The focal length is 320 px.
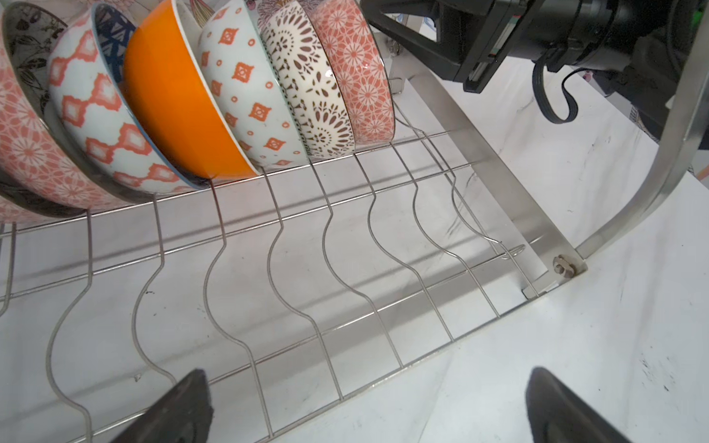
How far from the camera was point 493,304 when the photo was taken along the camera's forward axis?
0.26m

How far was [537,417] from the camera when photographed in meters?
0.09

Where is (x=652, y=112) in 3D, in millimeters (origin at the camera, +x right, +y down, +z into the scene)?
(164, -56, 167)

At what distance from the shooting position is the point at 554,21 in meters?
0.18

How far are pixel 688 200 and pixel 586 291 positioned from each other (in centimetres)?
21.8

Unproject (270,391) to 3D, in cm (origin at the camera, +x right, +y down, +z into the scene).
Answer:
(-5.3, 10.2, 21.5)

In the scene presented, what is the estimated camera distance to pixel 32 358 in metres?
0.21

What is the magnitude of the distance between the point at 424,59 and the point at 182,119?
0.16 meters

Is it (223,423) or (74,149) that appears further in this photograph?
(223,423)

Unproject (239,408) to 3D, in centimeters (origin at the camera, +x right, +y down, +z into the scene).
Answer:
(-7.0, 10.8, 20.9)

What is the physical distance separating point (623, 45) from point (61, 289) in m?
0.40

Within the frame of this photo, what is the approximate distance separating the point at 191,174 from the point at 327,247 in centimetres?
11.2

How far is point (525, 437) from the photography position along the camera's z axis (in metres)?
0.22

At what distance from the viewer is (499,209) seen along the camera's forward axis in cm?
31.3

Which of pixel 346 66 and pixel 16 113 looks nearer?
pixel 16 113

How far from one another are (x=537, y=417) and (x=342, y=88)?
0.637 ft

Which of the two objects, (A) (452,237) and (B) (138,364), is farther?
(A) (452,237)

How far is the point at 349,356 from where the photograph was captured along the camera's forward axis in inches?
9.10

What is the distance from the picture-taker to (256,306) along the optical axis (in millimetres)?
240

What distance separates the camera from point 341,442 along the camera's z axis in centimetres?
20.6

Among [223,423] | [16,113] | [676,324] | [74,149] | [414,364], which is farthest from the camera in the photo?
[676,324]

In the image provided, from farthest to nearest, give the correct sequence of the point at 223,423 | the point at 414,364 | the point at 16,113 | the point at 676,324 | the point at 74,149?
the point at 676,324, the point at 414,364, the point at 223,423, the point at 74,149, the point at 16,113

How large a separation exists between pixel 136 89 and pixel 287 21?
95mm
